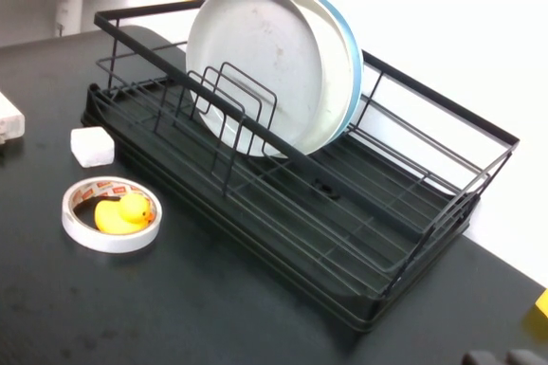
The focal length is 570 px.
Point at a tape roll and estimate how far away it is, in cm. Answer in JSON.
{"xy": [97, 187], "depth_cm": 57.7}
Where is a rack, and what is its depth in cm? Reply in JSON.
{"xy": [352, 218], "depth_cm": 67.7}
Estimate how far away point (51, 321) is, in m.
0.46
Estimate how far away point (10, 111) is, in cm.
60.7
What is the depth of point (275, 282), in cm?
56.8
